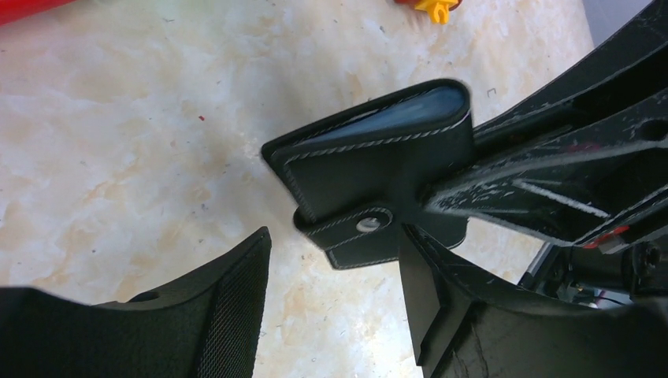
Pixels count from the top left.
Question: Relative to my fingertips, how far to the side is the black card holder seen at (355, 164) in cm? Reply in plain English.
Answer: Roughly 0.5 cm right.

